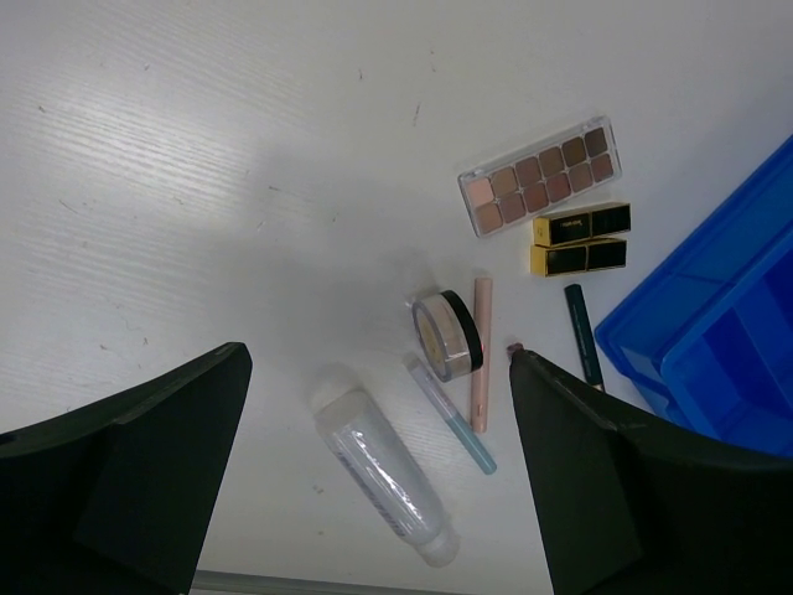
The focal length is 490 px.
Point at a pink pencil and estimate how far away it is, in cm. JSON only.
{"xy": [483, 285], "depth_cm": 38.1}
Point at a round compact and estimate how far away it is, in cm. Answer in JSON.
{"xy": [447, 331], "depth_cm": 32.6}
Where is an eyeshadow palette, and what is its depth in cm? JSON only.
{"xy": [522, 185], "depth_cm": 37.1}
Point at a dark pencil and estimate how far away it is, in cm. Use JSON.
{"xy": [579, 319], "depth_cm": 40.8}
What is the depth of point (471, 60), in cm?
34.3
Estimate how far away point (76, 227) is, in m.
0.30
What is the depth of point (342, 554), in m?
0.41
